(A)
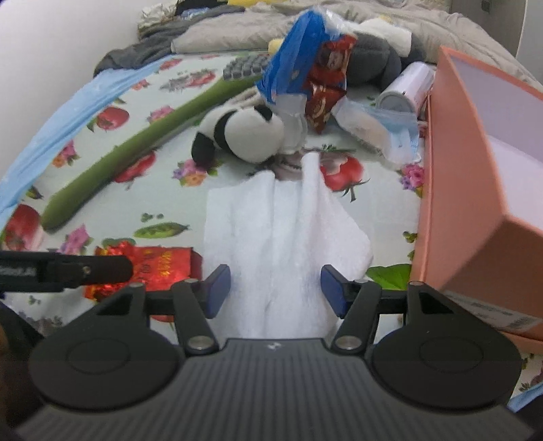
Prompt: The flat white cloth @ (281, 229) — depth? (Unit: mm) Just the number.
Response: 195

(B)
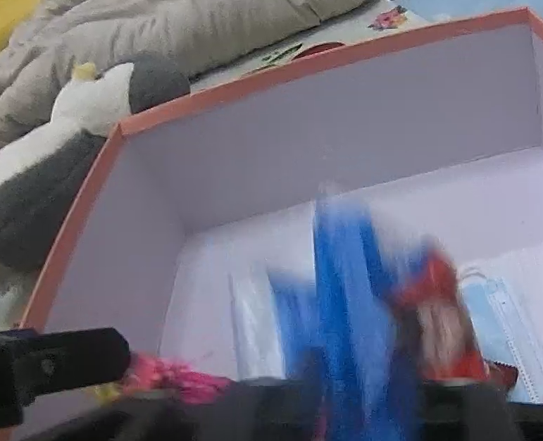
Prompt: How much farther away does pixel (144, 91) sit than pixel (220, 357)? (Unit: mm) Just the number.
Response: 165

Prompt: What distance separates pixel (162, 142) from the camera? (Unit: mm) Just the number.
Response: 376

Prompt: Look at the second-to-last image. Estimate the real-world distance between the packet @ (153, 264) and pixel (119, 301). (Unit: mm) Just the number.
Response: 97

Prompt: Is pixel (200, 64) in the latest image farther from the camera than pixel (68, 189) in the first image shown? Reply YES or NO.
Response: YES

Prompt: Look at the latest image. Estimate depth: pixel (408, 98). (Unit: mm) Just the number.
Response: 344

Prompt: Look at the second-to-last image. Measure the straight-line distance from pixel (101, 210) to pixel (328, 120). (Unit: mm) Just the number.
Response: 305

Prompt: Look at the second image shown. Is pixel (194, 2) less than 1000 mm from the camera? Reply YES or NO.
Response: YES

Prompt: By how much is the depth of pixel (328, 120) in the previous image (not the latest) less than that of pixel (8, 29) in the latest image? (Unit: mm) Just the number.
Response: 1167

